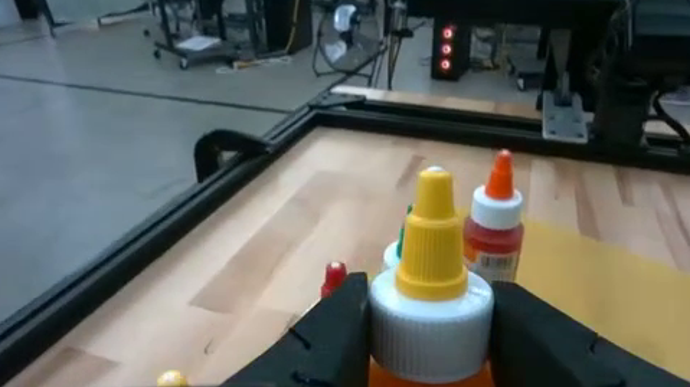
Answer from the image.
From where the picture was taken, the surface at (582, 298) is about 0.9 feet away.
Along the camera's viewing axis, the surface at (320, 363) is 0.2 feet out.
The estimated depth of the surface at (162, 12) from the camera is 13.2 feet.
